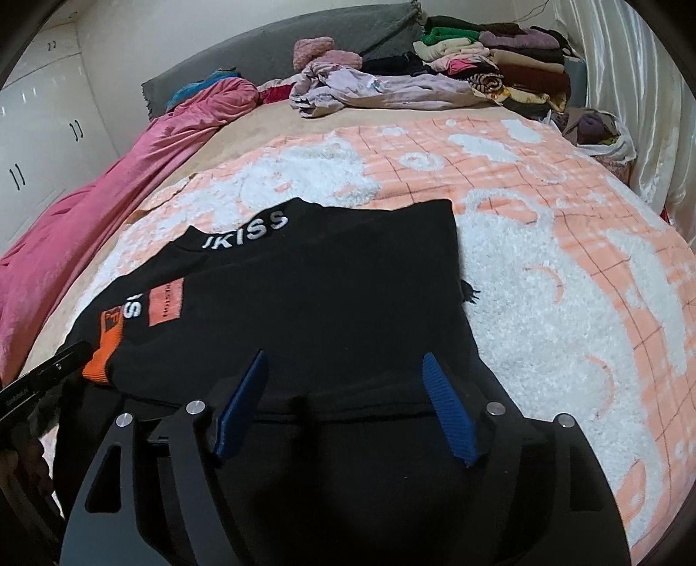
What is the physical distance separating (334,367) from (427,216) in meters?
0.135

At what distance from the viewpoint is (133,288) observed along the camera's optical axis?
0.225 meters

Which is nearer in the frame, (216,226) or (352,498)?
(352,498)

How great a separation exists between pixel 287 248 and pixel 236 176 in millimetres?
295

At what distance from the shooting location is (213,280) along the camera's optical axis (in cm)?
21.0

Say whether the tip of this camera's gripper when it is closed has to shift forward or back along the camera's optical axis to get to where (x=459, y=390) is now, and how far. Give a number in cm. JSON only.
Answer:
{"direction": "back", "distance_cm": 4.8}

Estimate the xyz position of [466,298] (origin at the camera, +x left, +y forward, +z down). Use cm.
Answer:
(-8.5, 17.5, 0.9)

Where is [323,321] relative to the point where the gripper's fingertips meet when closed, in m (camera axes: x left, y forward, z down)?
(0.015, 0.036, -0.014)

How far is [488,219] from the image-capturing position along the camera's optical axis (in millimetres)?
221

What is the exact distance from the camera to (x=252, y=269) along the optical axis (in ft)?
0.689

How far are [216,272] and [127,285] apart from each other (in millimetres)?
137

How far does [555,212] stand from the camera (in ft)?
0.696

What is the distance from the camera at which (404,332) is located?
0.149 metres

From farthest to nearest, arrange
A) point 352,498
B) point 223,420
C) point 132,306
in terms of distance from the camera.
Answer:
point 132,306, point 352,498, point 223,420

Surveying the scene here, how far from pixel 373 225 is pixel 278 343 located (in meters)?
0.119

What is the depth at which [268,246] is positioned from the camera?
0.756ft

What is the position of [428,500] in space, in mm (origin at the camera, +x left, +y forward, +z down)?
(-39, 91, 101)

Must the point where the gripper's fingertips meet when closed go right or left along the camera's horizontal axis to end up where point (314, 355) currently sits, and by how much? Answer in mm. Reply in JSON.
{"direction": "left", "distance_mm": 20}

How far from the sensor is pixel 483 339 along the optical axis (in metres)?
0.151

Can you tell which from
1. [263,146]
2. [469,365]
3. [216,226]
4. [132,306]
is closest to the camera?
[469,365]

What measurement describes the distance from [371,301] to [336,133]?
42.8cm

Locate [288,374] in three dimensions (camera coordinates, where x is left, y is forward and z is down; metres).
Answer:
(0.033, 0.145, 0.051)

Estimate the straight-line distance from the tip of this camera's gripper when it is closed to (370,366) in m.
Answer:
0.018

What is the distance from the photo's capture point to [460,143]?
0.360 m

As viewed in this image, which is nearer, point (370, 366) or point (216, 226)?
point (370, 366)

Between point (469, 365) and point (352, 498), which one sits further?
point (469, 365)

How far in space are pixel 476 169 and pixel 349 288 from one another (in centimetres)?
25.3
